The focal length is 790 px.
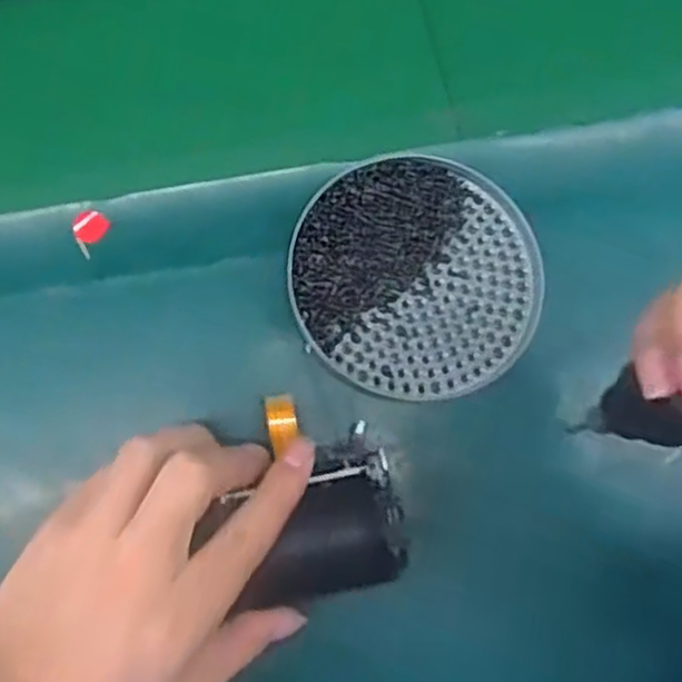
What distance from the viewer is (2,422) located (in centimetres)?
37.1

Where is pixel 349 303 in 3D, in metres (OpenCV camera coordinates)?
(0.001, -0.020, 0.375)

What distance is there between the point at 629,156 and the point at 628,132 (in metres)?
0.011

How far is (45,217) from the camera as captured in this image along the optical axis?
1.210ft

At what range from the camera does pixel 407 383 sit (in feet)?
1.240

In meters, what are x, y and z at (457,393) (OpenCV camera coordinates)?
(0.049, 0.020, 0.380)

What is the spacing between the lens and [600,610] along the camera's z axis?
380 mm

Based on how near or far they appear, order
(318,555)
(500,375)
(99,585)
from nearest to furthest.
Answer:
(99,585)
(318,555)
(500,375)

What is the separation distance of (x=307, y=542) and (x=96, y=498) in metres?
0.093

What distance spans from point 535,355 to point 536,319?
0.68 inches

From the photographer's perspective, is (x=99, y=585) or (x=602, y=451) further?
(x=602, y=451)

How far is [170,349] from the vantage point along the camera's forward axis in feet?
1.259

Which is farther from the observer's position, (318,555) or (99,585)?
(318,555)

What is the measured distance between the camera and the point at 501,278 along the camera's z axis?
0.388 m

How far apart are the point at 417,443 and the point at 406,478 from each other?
0.017m

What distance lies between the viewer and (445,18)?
438mm

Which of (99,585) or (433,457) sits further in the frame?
(433,457)

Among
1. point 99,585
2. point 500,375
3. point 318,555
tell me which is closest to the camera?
point 99,585

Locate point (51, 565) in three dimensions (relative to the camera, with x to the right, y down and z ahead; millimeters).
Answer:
(-115, 86, 307)

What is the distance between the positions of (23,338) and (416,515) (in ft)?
0.666

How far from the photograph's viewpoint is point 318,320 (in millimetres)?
372

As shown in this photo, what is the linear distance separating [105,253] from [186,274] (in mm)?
42

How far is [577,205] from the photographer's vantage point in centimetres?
38.2
